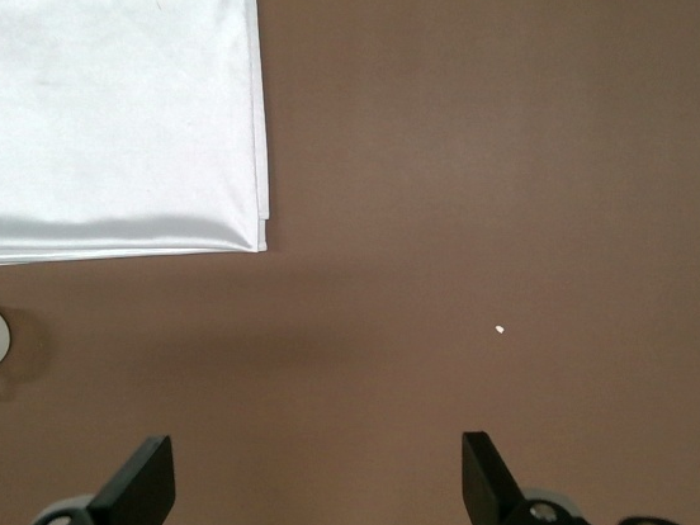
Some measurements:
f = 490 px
Is it the surface at 355,9 or the surface at 136,497 that's closer to the camera? Return JSON.
Answer: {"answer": "surface at 136,497"}
Depth of the surface at 261,4 from the viewer in centimeters? Roughly is fine. Return JSON.
Answer: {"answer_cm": 57}
Can you tell how far the surface at 95,137 is from the camera in centimeters? Roughly is fine. Return JSON.
Answer: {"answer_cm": 59}
Give me the range from the camera to the surface at 434,372. I need it in centimeters. Roughly is fine. Return JSON.
Answer: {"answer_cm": 61}
Find the distance between the surface at 459,364 and the camera. I need it in centimeters. Roughly is fine. Return JSON.
Answer: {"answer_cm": 60}
Where along the depth axis is the surface at 202,226, counting from the camera in centimeters? Roughly is fine. Return JSON.
Answer: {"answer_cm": 59}
